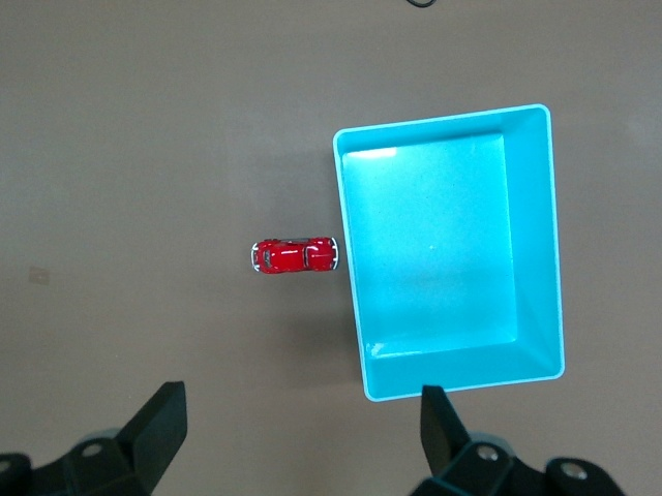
**From the wrist camera view, how far is the toy at <306, 253> from the fingertips? Measure in centimeters.**
About 35.6 centimetres.

**Where's the blue box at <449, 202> relative to the claw, left or right?**
Right.

**Looking down the gripper's axis, how far ahead of the tips is the blue box? Measure in centimeters.**
About 39.6 centimetres.

